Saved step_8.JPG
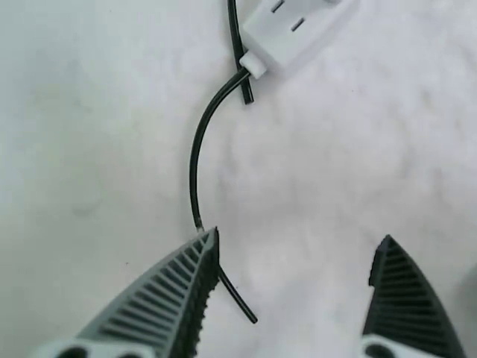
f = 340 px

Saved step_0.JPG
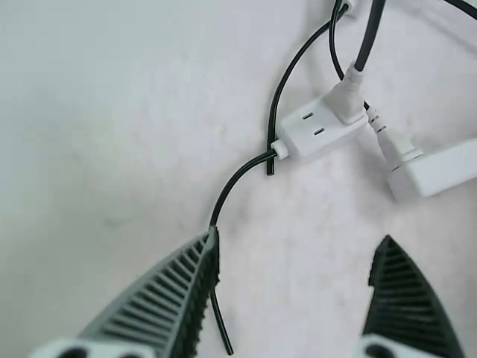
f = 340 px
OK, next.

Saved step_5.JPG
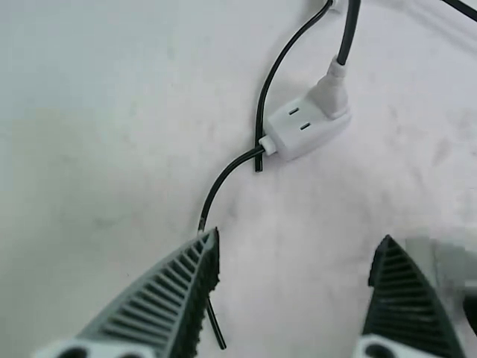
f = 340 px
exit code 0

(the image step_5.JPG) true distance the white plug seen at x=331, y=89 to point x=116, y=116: 14 cm
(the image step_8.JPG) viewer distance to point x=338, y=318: 15 cm
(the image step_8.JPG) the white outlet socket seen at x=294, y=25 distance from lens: 14 cm
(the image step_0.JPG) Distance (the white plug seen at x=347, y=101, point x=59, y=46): 21 cm
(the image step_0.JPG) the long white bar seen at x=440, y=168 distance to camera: 17 cm
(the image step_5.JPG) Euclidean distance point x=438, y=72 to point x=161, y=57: 18 cm
